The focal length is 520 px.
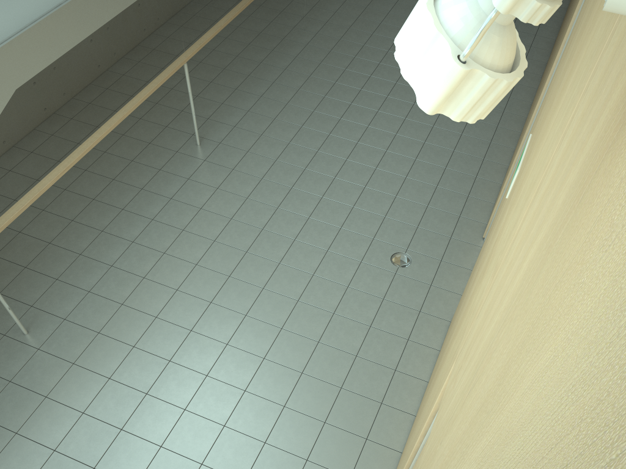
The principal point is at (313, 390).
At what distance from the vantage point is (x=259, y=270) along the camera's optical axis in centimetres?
450

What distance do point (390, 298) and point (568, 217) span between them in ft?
12.8

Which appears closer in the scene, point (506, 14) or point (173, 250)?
point (506, 14)

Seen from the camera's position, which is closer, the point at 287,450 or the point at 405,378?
the point at 287,450

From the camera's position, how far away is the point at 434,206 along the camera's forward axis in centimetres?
502

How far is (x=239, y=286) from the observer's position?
4405 mm

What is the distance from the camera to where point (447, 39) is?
0.44 meters

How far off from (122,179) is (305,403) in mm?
3064

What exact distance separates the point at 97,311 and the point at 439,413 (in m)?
3.57

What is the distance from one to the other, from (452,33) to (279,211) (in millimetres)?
4689

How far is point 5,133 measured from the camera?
5.15 m

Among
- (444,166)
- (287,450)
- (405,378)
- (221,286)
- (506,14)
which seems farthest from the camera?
(444,166)

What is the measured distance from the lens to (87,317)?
4.18 meters

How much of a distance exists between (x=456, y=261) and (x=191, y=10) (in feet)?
17.5

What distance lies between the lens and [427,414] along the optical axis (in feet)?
6.89

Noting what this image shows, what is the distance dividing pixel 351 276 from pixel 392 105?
269 cm

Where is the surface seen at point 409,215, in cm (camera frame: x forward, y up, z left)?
(494, 165, -91)

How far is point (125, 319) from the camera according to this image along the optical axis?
418cm

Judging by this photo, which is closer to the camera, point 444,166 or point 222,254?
point 222,254

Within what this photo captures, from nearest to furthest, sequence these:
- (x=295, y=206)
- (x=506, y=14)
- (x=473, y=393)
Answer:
1. (x=506, y=14)
2. (x=473, y=393)
3. (x=295, y=206)

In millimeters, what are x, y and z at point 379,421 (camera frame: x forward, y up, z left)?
(3776, -232, -482)

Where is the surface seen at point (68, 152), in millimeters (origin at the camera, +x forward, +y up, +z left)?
(5247, 2395, 2467)

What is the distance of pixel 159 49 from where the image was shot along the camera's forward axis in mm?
6339
